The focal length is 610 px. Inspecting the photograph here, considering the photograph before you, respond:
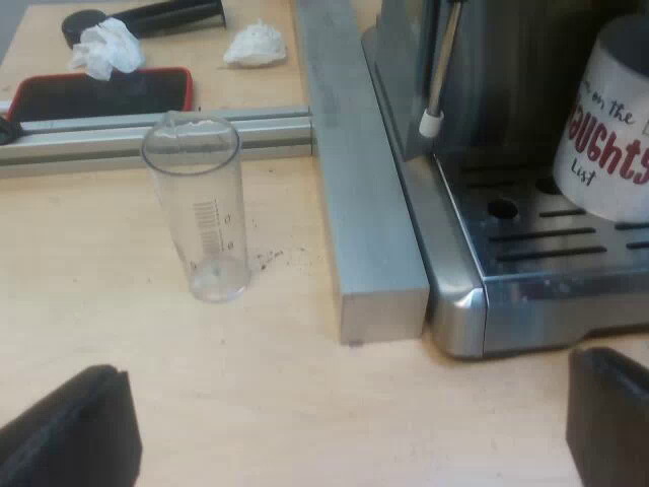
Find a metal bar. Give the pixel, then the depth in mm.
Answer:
(355, 183), 411 mm

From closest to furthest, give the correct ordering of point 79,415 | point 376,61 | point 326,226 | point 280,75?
1. point 79,415
2. point 326,226
3. point 376,61
4. point 280,75

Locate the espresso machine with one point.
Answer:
(461, 304)

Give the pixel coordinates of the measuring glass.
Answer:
(198,208)

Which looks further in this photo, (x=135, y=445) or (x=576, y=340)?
(x=576, y=340)

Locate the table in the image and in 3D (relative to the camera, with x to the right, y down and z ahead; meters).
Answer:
(203, 355), at (-0.079, 0.059, 0.377)

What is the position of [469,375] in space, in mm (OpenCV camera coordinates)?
(82, 70, 369)

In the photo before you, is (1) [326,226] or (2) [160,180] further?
(1) [326,226]

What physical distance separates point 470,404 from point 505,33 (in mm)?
217

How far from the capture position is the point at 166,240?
0.44 m

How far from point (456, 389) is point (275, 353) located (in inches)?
4.37

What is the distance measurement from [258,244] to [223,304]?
0.186ft

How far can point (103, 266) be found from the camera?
424 mm

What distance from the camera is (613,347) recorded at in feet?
1.27

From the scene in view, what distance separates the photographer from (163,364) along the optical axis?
0.37m

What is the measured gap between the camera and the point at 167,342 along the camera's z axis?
38.4 centimetres

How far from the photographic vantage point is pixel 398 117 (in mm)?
438

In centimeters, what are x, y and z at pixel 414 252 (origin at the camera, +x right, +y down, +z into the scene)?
(4.9, -0.4, 37.0)

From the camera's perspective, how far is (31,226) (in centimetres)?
44.8

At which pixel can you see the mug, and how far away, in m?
[608,132], 0.342 m

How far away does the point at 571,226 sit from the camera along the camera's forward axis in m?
0.38

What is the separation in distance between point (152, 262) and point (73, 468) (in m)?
0.34
